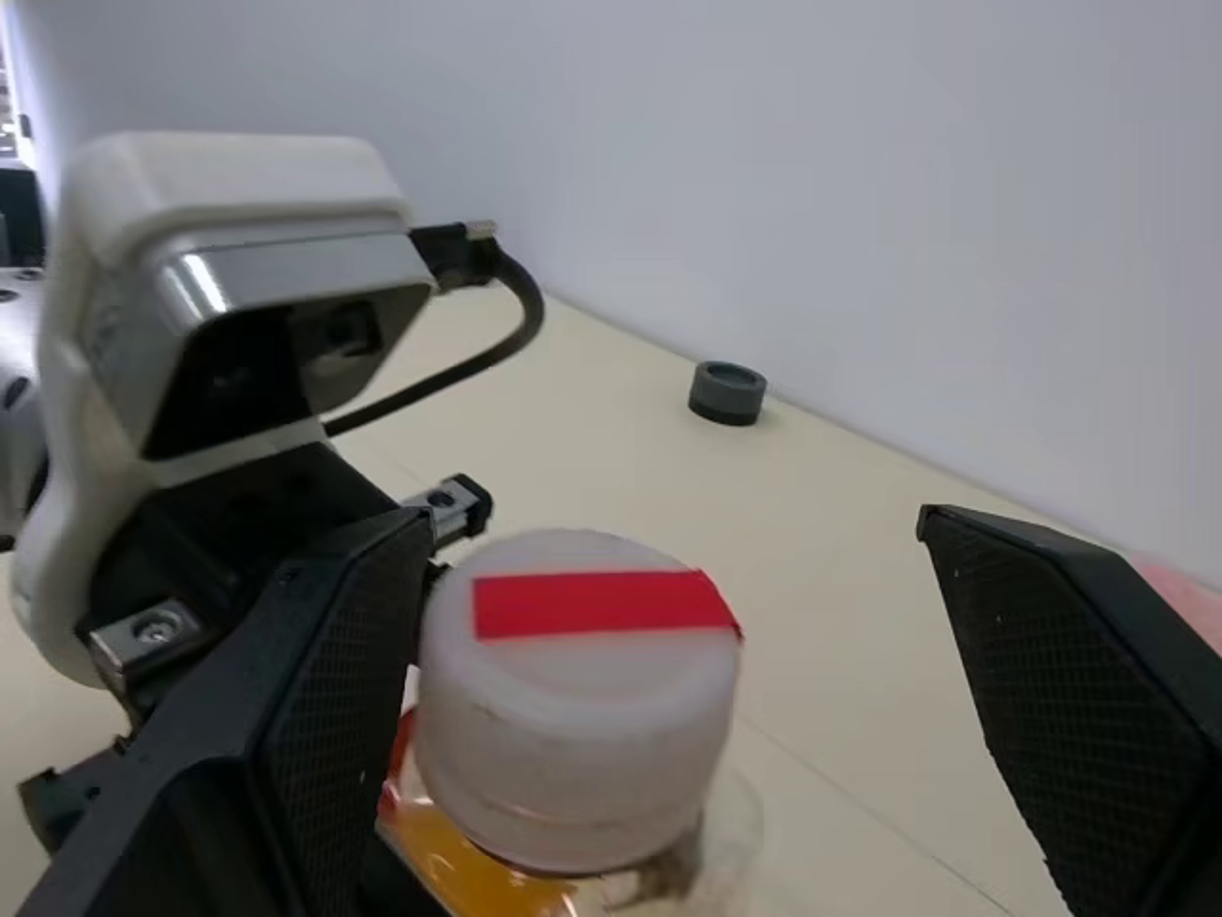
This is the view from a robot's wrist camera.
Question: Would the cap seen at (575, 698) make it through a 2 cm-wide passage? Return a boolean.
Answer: False

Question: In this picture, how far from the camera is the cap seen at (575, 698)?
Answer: It's 8.7 cm away.

